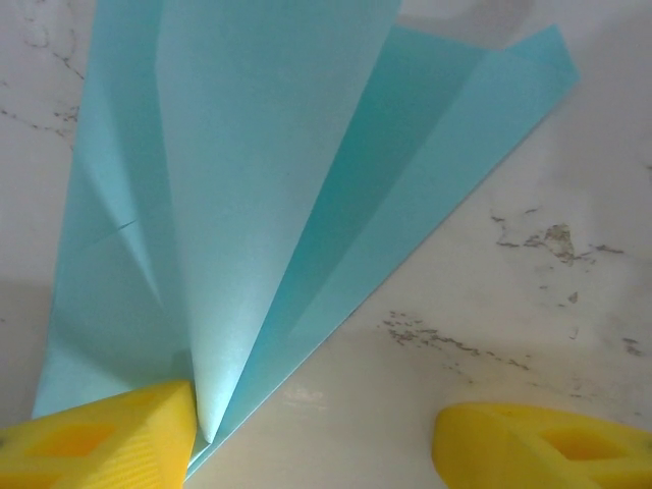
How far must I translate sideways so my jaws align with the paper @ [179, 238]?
31 millimetres to the left.
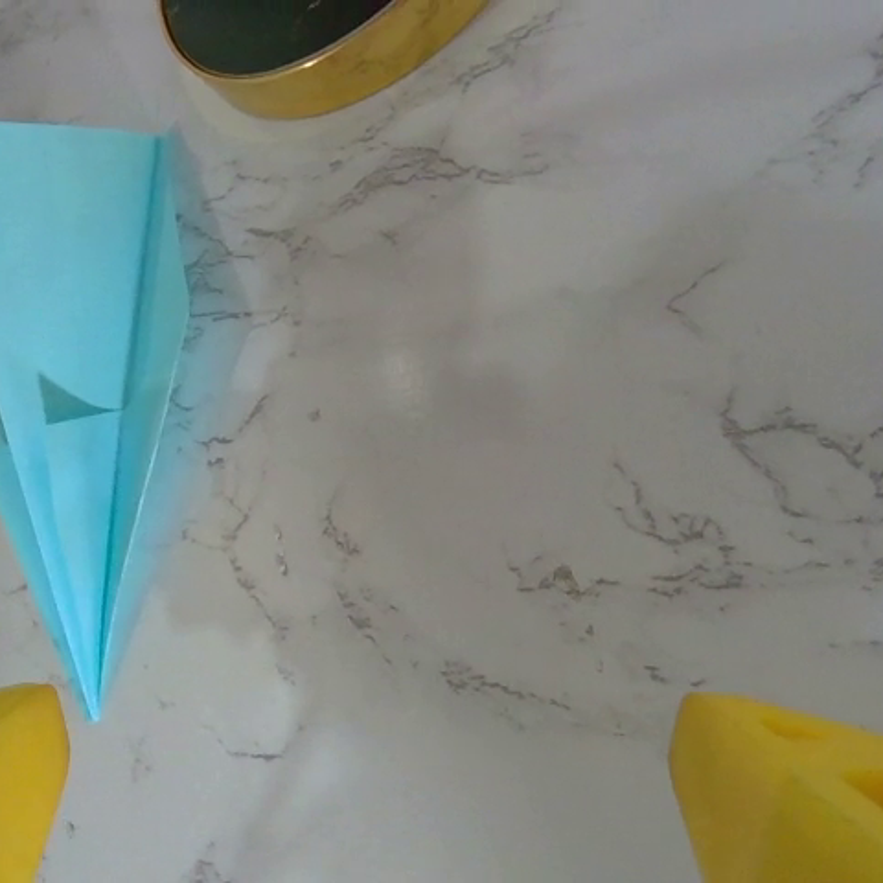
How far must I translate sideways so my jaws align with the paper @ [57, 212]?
105 millimetres to the left.
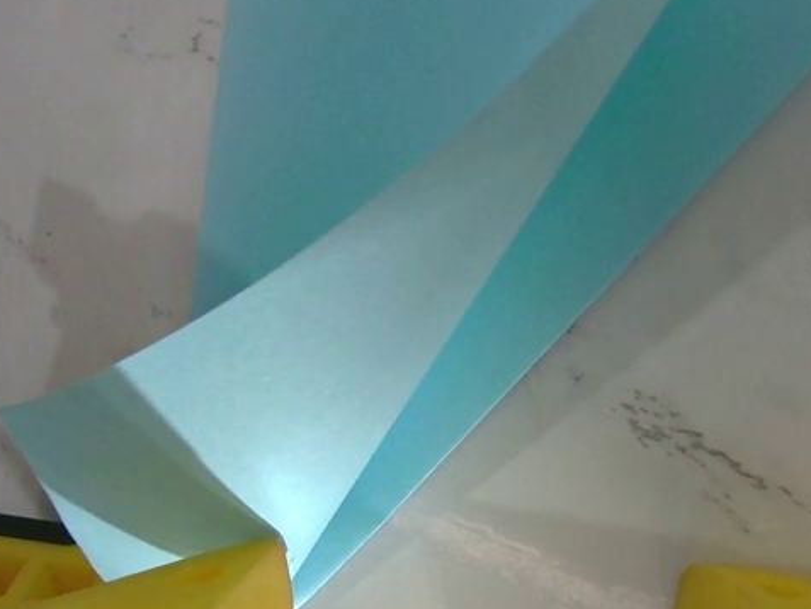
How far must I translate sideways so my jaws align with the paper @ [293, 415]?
28 millimetres to the left.
